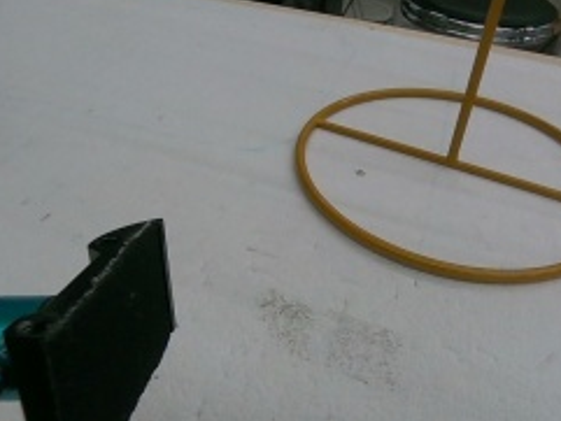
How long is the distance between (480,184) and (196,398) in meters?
0.17

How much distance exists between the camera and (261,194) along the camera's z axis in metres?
0.23

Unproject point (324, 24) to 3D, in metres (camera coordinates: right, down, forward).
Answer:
(0.036, -0.150, 0.408)

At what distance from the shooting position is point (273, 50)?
0.36m

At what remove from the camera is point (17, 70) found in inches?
12.55

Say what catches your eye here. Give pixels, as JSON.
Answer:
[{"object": "yellow wire stand", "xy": [462, 184]}]

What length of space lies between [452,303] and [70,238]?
0.15 metres

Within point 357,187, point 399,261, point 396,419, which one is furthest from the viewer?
point 357,187

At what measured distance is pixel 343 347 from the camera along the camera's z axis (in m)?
0.17

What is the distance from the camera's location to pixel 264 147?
0.26m

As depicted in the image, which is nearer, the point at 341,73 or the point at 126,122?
the point at 126,122

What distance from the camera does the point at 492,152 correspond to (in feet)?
0.88

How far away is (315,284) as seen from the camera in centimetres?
19.0

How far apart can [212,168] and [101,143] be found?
0.06 m

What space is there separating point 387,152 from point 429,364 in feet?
0.42

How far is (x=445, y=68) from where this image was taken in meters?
0.35

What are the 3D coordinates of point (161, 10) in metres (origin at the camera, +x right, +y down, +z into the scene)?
(-0.094, -0.160, 0.413)

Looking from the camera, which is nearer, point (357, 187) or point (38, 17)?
point (357, 187)
